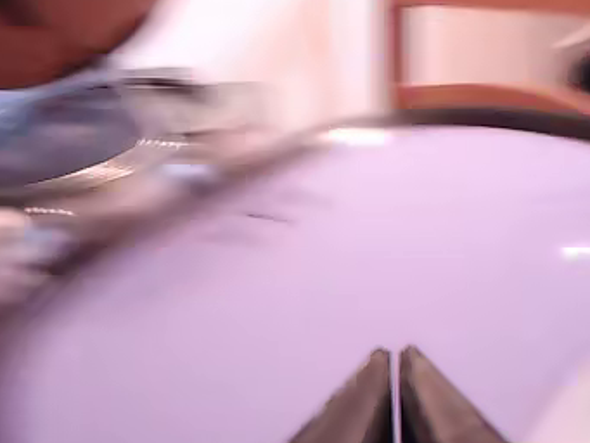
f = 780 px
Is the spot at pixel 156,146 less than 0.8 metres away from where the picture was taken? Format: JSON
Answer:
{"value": true}
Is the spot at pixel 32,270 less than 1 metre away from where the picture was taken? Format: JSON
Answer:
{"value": true}
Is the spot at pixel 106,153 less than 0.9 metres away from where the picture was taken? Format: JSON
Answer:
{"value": true}
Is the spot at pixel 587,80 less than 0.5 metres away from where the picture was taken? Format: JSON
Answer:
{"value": false}
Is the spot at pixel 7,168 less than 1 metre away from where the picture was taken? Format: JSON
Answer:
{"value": true}
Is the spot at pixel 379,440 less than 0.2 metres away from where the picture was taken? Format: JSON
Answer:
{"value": true}
